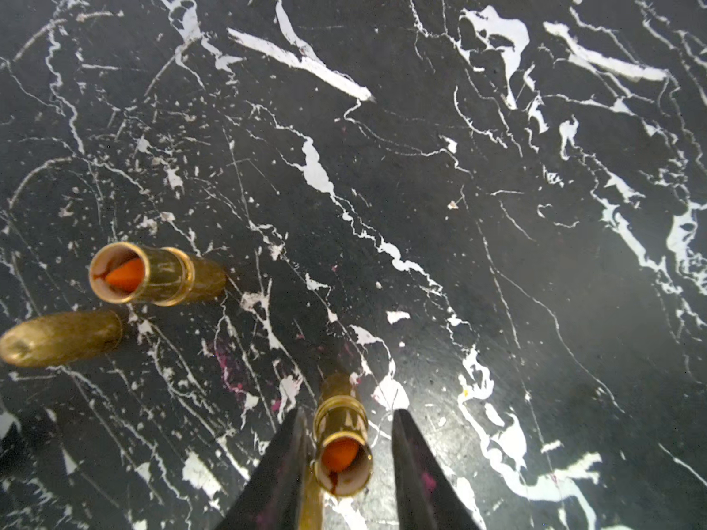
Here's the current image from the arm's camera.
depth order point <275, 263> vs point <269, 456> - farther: point <275, 263>
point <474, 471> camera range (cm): 14
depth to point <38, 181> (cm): 14
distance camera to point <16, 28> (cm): 14
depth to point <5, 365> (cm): 13
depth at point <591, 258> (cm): 15
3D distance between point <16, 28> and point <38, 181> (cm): 7
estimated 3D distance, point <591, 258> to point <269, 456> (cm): 17
